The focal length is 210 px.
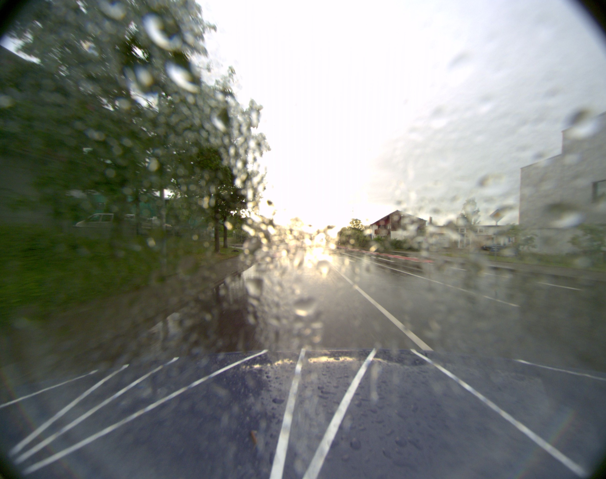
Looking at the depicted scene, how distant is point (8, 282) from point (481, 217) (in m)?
30.0

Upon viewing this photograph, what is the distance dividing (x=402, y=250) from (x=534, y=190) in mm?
17632

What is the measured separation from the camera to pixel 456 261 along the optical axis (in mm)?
13383

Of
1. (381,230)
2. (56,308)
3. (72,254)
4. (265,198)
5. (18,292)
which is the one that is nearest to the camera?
(18,292)

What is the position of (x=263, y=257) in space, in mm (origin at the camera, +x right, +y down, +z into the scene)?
(-3198, 1259, 16682)

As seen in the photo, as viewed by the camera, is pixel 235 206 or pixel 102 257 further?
pixel 235 206

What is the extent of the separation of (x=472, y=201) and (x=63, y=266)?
30.1 meters

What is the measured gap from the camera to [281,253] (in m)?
23.0

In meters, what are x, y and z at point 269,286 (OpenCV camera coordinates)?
(-1.25, 1.58, 7.60)

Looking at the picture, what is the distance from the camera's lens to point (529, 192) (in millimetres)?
24926

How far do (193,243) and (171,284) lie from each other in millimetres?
11597

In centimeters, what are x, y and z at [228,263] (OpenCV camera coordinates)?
(-477, 133, 1338)

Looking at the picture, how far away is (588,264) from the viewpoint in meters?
12.0

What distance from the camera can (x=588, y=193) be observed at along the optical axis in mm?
14998

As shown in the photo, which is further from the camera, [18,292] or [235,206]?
[235,206]

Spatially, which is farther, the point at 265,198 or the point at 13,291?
the point at 265,198

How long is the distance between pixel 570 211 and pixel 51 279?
28285mm

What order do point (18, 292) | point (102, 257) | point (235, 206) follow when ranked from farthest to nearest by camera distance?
point (235, 206), point (102, 257), point (18, 292)

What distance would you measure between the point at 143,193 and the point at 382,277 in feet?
28.6

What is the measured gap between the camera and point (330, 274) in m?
9.66

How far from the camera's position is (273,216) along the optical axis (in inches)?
2570

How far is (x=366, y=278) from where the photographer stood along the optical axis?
8524mm

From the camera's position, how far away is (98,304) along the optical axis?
16.5 feet
